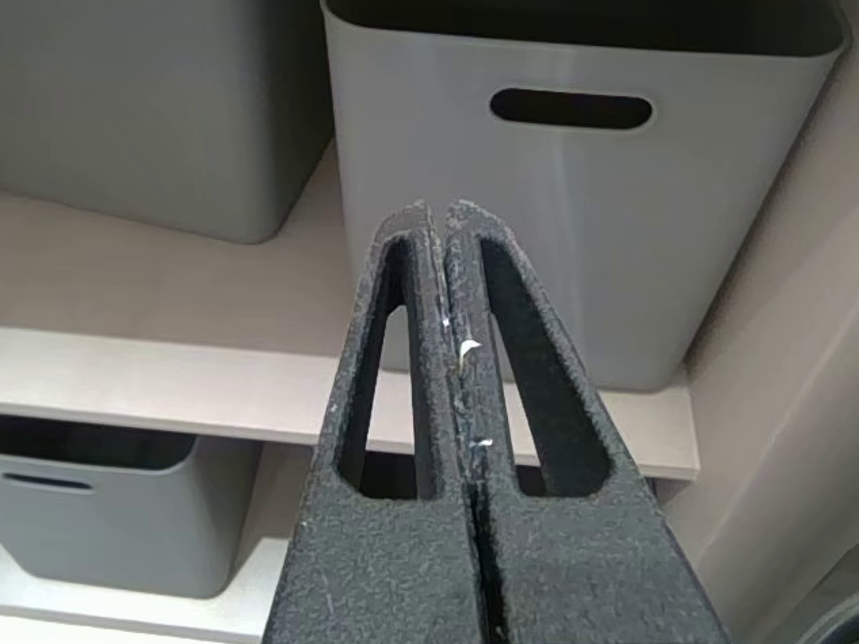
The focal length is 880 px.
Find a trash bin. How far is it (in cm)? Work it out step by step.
Position in the image: (584, 99)
Endpoints: (340, 164), (766, 191)
Span in the image = √((766 - 340)² + (191 - 164)²) = 427 px
True span ≈ 23.4 cm
Distance = focal length × true span / span in the image = 880 × 23.4 / 427 = 48.2 cm
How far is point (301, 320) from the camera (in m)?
0.695
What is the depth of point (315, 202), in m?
0.784
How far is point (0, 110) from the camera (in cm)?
69.4
